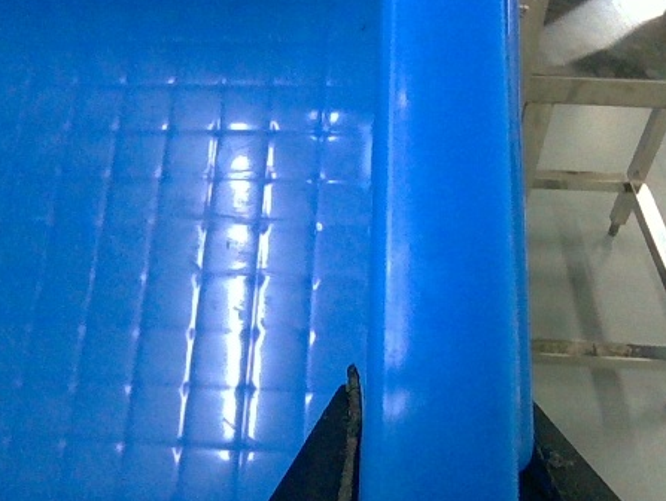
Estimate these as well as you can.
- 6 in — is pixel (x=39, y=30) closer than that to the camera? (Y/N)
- N
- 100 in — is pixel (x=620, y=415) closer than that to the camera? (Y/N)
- Y
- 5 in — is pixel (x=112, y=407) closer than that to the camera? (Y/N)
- N
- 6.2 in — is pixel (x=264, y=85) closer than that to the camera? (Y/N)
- N
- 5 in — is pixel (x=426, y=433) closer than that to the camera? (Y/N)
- Y
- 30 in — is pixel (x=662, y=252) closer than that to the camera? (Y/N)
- N
